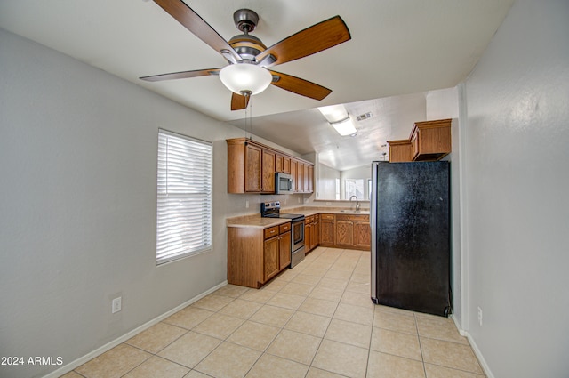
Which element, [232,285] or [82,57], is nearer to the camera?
[82,57]

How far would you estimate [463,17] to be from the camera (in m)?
1.44

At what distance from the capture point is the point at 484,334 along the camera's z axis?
182 centimetres

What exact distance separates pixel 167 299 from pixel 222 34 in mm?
2657

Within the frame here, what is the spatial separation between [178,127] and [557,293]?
128 inches

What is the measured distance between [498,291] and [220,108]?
3.12m

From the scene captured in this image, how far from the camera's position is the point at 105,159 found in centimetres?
211

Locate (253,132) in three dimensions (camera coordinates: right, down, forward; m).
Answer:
(-0.57, -1.05, 4.49)

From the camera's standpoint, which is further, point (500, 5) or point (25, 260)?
point (25, 260)

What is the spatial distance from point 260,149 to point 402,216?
7.72ft

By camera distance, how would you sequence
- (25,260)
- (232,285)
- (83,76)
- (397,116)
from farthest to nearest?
(397,116), (232,285), (83,76), (25,260)

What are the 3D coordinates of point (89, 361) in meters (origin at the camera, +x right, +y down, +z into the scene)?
(-1.58, 1.40, 1.94)

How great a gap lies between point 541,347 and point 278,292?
259 centimetres

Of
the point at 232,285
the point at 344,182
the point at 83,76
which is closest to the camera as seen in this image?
the point at 83,76

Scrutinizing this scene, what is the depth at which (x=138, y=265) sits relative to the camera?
2369 mm

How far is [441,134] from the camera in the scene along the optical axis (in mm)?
2543

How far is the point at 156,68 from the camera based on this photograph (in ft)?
6.62

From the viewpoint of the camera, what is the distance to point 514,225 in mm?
1387

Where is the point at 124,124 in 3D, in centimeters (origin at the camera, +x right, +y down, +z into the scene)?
(-152, -61, 227)

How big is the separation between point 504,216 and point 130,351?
119 inches

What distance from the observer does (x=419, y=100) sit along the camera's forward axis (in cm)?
357

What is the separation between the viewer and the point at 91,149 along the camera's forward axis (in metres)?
2.01

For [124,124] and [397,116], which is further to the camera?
[397,116]
